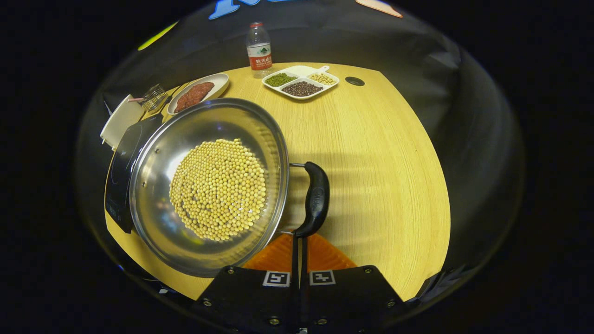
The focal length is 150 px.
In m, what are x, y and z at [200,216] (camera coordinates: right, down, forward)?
(-0.140, 0.075, 0.173)

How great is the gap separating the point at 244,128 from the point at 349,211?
0.200 metres

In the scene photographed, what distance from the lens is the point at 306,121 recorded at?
25.3 cm

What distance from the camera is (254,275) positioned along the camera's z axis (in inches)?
2.39

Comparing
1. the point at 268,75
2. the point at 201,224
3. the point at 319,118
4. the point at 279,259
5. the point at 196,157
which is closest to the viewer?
the point at 279,259

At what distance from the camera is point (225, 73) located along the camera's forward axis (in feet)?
1.300

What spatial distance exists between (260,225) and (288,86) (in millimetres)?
316

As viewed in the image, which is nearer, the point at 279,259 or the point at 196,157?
the point at 279,259

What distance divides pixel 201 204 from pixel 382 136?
32.7 cm

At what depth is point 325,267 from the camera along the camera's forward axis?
78 mm

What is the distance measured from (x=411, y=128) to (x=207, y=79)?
1.999ft

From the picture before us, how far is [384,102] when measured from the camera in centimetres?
27.9

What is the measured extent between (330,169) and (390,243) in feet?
0.507

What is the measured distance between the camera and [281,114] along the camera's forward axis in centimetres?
26.6

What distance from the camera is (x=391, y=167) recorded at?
20.6 centimetres

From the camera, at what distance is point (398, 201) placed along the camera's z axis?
0.182m

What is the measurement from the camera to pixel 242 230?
0.166 metres

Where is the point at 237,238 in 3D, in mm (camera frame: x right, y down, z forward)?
(-77, 98, 161)

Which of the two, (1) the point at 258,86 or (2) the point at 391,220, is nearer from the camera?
(2) the point at 391,220

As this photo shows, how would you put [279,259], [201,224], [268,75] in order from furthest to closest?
[268,75], [201,224], [279,259]

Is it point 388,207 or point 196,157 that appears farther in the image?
point 196,157

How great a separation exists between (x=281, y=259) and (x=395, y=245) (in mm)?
170

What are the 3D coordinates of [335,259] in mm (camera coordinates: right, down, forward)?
(27, 72, 87)
